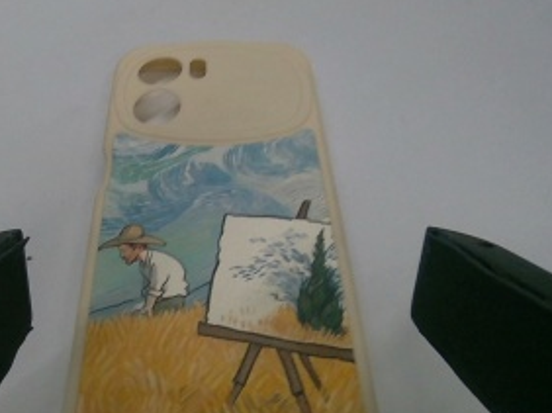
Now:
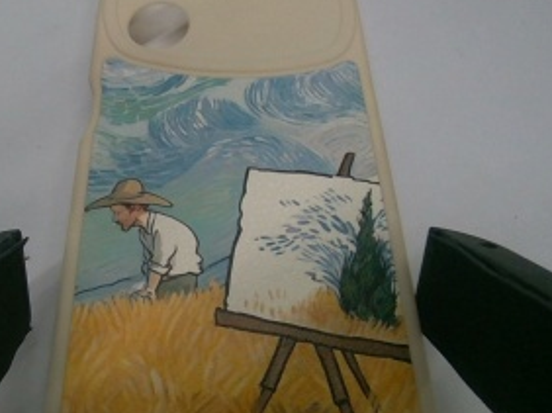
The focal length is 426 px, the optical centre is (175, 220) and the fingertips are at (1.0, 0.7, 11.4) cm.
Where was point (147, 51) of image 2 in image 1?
[148, 127]
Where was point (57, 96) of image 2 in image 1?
[78, 163]
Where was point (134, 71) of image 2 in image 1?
[137, 142]
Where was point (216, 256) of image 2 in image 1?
[199, 282]
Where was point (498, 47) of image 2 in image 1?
[435, 115]
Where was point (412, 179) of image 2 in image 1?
[363, 220]
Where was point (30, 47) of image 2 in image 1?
[57, 126]
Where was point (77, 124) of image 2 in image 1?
[92, 184]
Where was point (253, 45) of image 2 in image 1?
[230, 120]
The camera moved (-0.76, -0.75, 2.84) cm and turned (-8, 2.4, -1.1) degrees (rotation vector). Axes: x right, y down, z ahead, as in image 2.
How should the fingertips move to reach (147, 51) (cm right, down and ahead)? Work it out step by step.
Match in image 1: (148, 127)
Lens distortion: small
Without the rotation = (148, 127) rotated by (8, -2.4, 1.1) degrees = (131, 61)
Parallax in x = 131 - 147 = -16 px
Pixels from centre = 131 - 175 = -44 px
Depth = (focal length * move right - pixels from centre * move ahead) / parallax = (426 * (-0.76) - (-44) * 2.84) / (-16) = (-323.76 - (-124.96)) / (-16) = -198.8 / (-16) = 12.4 cm
Right of the camera = (x - centre x) * depth / focal length = (147 - 175) * 12.4 / 426 = -0.8 cm
Down from the camera = (y - centre y) * depth / focal length = (51 - 220) * 12.4 / 426 = -4.9 cm
Offset = (right, down, depth) - fingertips = (-0.8, -4.9, 12.4) - (1.0, 0.7, 11.4) = (-1.8, -5.6, 1.0) cm
Between the fingers? no
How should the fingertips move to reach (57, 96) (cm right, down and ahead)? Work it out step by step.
Match in image 1: (78, 163)
Lens distortion: small
Without the rotation = (78, 163) rotated by (8, -2.4, 1.1) degrees = (58, 98)
Parallax in y = 98 - 96 = 2 px, too small to triangulate
Estimated depth ≈ 13.2 cm
Right of the camera = (x - centre x) * depth / focal length = (57 - 175) * 13.2 / 426 = -3.7 cm
Down from the camera = (y - centre y) * depth / focal length = (96 - 220) * 13.2 / 426 = -3.8 cm
Offset = (right, down, depth) - fingertips = (-3.7, -3.8, 13.2) - (1.0, 0.7, 11.4) = (-4.7, -4.5, 1.8) cm
Between the fingers? no
